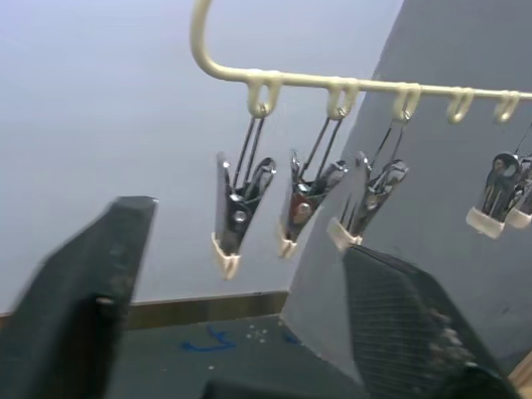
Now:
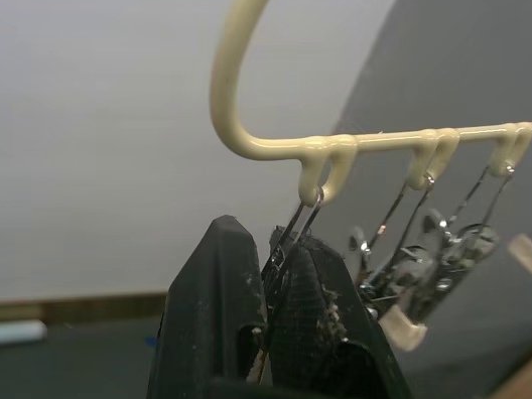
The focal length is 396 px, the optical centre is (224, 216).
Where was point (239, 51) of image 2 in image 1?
moved
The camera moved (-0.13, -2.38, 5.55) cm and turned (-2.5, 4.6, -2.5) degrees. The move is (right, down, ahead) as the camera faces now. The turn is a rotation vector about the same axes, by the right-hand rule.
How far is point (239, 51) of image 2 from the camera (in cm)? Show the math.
Match in image 1: it moved, so can't triangulate
Depth ≈ 8.7 cm
